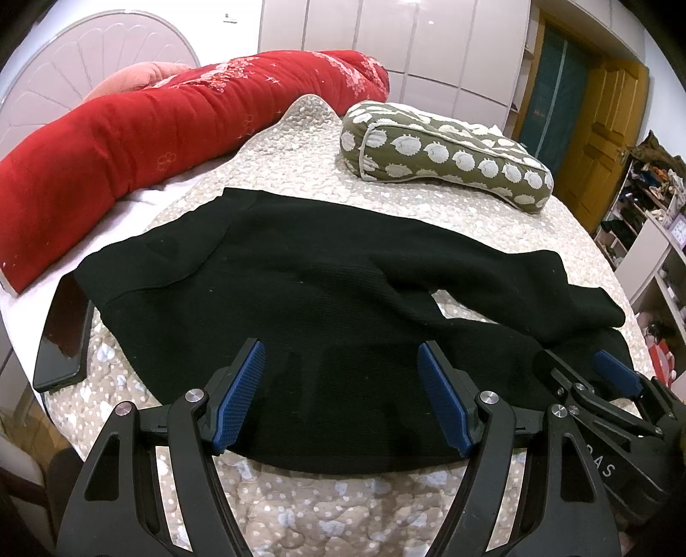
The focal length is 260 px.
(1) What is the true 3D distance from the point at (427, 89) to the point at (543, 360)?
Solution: 2.110 meters
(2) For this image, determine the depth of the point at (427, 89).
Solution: 1.525 meters
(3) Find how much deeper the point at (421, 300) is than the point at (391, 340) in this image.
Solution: 0.036 meters
